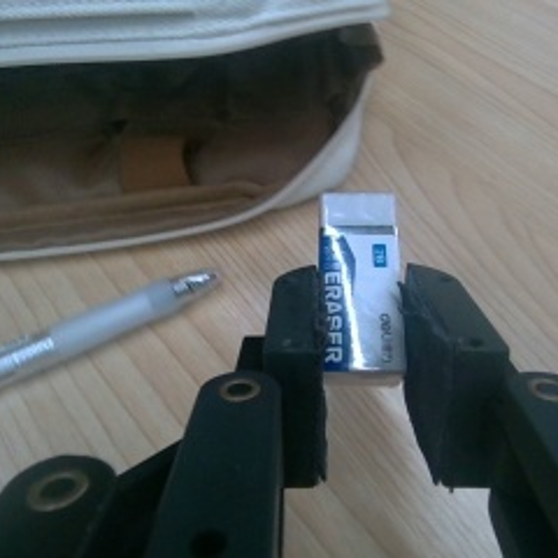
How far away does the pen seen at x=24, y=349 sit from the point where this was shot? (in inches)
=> 6
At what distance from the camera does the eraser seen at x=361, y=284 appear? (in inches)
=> 4
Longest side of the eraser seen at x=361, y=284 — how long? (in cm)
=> 3
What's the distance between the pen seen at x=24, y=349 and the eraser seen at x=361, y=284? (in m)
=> 0.12
